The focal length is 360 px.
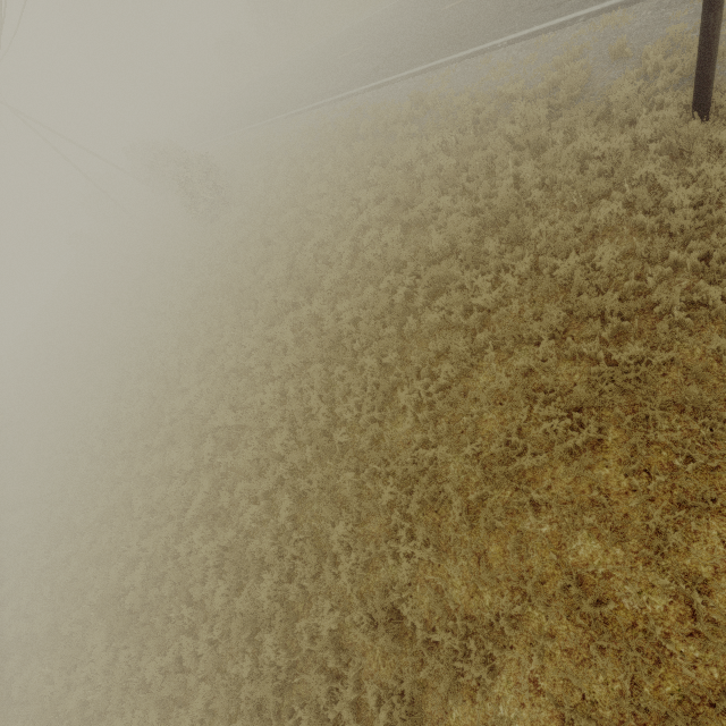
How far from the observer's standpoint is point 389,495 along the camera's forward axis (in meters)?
7.30

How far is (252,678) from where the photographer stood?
24.8 ft

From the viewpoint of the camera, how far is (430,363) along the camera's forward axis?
28.7 feet

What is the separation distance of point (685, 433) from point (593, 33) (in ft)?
38.3

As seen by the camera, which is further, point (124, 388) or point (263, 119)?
point (263, 119)

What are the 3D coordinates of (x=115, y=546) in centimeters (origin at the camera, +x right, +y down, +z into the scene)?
(-820, 606, 1201)

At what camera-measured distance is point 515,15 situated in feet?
41.6

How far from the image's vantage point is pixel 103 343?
878 inches

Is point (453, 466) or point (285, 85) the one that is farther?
point (285, 85)

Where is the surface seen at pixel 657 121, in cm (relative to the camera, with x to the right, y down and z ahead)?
(632, -517, 779)

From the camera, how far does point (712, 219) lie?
21.3ft

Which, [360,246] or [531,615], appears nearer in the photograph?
[531,615]

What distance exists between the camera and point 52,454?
1916 centimetres

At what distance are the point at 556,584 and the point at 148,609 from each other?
1060cm

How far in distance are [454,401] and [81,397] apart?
21.2 metres

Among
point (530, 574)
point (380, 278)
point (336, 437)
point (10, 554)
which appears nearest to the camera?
point (530, 574)

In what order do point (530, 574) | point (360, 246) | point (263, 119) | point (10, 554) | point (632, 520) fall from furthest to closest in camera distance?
point (263, 119), point (10, 554), point (360, 246), point (530, 574), point (632, 520)

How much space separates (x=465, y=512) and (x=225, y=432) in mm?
7803

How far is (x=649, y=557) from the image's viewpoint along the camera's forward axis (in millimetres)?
4910

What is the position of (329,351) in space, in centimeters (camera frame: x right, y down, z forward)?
(-99, -35, 1075)

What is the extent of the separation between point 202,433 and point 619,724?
1152 centimetres

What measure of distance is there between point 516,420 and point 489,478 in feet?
4.05

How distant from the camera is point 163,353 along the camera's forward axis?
16719 millimetres
